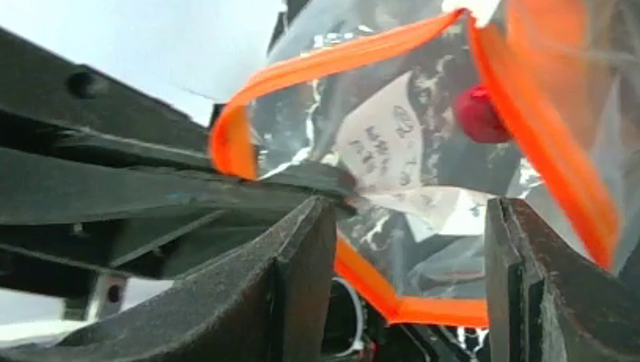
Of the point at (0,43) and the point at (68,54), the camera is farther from the point at (68,54).
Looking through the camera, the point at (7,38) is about 19.4 cm away.
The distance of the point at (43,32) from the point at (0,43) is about 51.6 cm.
